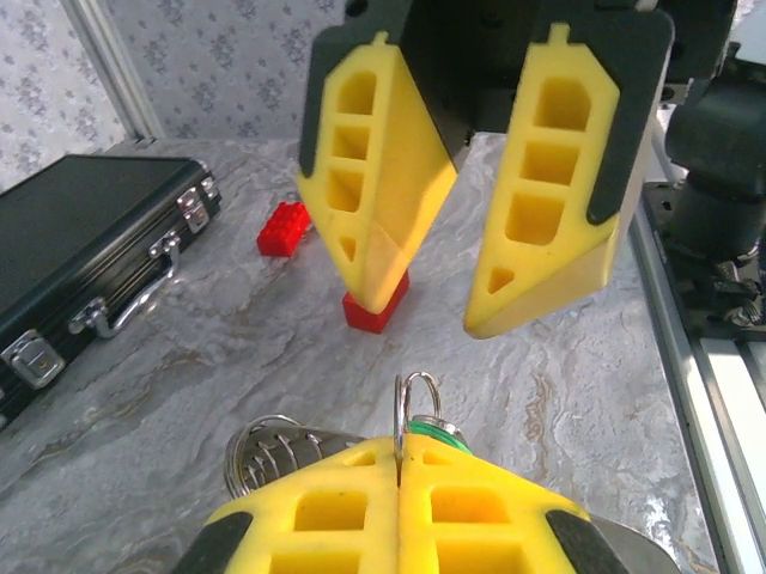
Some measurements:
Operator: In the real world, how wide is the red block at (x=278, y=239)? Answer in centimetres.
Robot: 3.5 cm
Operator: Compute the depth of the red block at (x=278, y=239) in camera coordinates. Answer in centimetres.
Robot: 44.6 cm
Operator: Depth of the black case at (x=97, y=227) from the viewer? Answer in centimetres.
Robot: 40.2 cm
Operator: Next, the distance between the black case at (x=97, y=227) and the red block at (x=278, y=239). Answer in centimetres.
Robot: 15.3 cm
